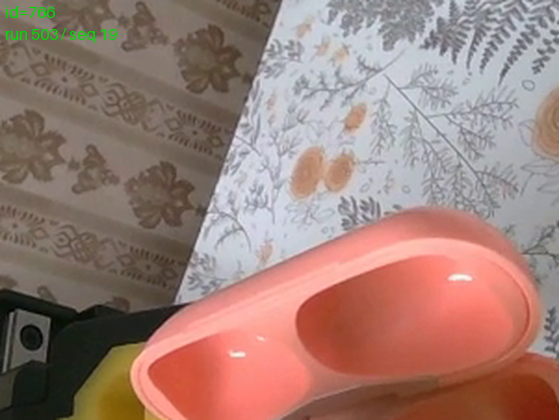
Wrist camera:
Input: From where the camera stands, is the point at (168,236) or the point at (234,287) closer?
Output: point at (234,287)
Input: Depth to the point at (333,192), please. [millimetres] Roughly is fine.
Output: 498
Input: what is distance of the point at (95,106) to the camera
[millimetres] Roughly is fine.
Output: 680
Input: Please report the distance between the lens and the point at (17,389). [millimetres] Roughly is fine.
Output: 134
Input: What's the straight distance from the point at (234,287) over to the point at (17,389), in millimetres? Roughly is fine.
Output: 61
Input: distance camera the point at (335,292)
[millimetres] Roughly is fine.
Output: 89
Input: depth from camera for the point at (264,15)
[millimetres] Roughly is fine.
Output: 751
